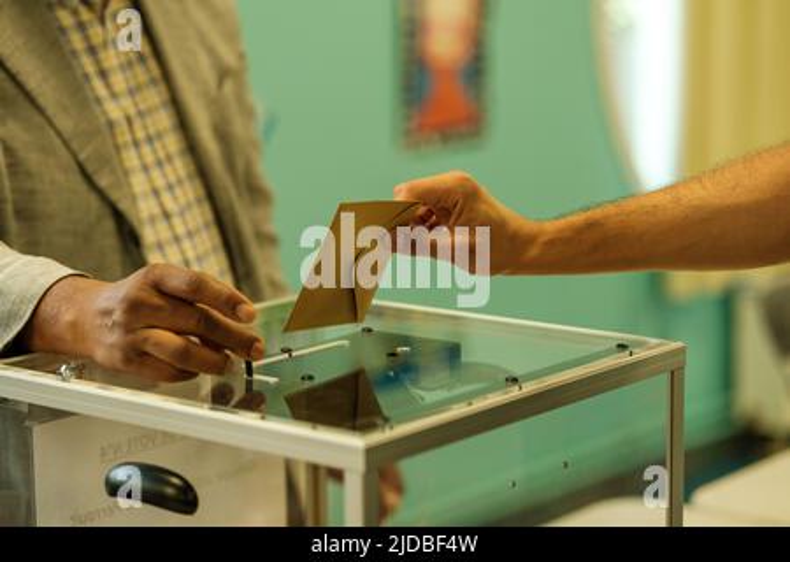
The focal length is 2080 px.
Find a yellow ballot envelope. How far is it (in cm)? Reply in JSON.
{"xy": [343, 262], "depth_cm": 156.0}
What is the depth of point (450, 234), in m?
1.814
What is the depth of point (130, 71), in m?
2.086
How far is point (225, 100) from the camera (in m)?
2.216
